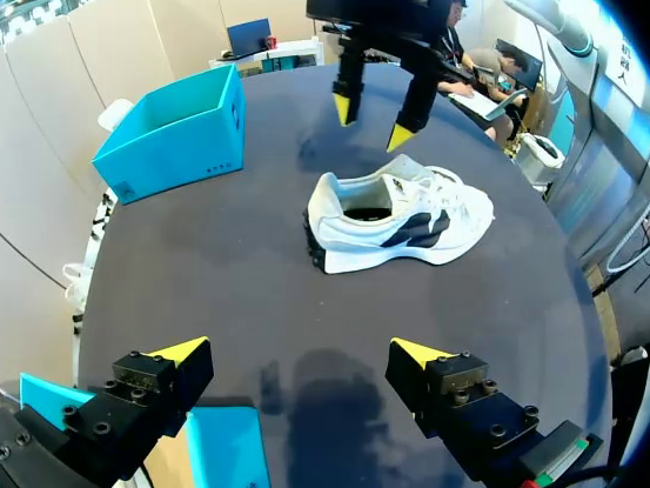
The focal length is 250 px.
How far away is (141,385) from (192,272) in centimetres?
30.7

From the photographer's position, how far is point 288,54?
4.413 ft

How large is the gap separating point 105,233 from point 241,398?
45.4 cm

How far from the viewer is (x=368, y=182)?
0.300m

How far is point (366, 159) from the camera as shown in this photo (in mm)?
456

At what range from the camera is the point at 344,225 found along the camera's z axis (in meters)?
0.266

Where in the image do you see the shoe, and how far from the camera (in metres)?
(400,213), 0.261 metres

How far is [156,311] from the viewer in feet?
0.958

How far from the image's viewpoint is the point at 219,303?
30.1 centimetres

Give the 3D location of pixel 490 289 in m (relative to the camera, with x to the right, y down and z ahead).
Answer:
(0.244, 0.065, 0.301)

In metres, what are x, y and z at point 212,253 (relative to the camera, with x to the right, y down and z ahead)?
(-0.168, 0.014, 0.346)

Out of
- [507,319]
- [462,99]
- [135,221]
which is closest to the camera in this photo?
[507,319]

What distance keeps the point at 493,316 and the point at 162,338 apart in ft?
1.502

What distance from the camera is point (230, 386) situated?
24.2cm

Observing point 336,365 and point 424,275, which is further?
point 424,275

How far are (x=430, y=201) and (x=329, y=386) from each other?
235 mm

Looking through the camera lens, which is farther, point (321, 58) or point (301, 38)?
point (301, 38)

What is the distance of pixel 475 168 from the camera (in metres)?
0.449
